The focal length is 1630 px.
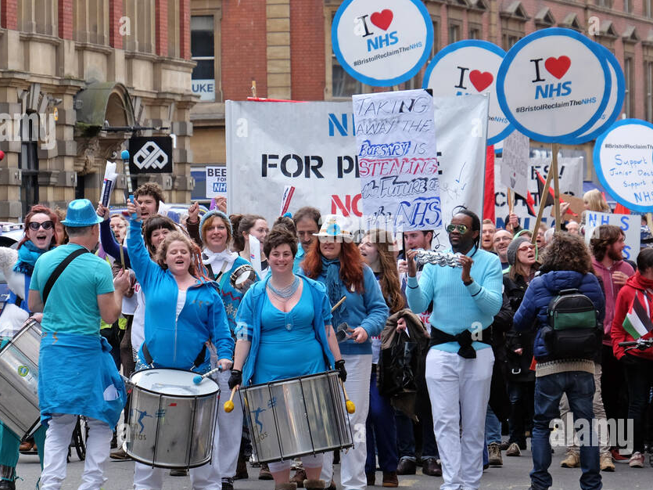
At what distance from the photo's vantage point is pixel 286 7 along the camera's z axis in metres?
48.1

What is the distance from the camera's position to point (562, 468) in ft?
42.6

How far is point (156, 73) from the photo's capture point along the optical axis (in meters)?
38.6

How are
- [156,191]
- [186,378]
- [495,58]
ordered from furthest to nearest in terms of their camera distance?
[495,58], [156,191], [186,378]

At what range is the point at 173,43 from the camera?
40031 mm

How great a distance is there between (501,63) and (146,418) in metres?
6.64

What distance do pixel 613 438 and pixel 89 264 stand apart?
17.0 feet

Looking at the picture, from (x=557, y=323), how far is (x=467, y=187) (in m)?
2.90

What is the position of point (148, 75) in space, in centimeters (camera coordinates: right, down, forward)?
(-413, -394, 3815)

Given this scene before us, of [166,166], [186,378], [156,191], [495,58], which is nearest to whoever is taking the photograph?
[186,378]

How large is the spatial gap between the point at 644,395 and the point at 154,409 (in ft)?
15.2

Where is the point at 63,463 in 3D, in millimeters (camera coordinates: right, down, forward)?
(-1619, 1347, 10073)

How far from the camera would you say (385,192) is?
40.8 ft

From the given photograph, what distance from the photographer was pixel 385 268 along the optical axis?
460 inches

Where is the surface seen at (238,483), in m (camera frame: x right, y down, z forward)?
(-0.63, 1.72, 11.77)

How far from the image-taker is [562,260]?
11.2m

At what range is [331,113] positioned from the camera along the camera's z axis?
1365 centimetres

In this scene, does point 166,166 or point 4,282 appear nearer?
point 4,282

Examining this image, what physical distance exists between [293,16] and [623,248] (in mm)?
34631

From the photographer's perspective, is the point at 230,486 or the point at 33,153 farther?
the point at 33,153

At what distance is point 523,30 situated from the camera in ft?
185

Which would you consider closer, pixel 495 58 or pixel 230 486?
pixel 230 486

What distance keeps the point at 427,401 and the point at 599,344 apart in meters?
1.96
